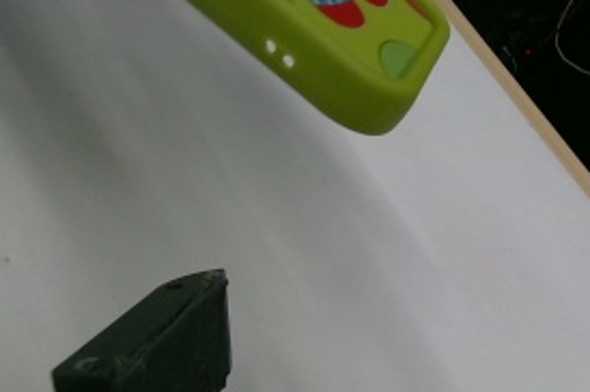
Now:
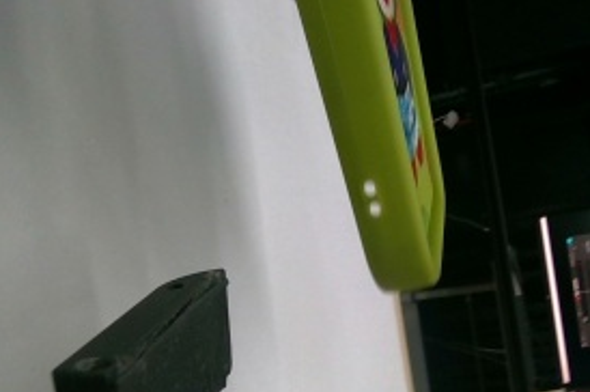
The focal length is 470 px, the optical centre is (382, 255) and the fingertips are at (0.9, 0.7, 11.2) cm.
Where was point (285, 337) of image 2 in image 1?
[454, 269]
